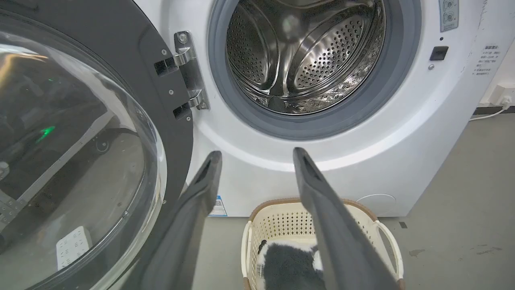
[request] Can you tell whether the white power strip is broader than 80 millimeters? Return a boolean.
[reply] false
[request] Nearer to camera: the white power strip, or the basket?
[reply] The white power strip sits closer.
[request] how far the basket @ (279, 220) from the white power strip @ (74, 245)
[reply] I'd say 443 millimeters.
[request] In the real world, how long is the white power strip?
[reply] It's about 58 millimeters long.
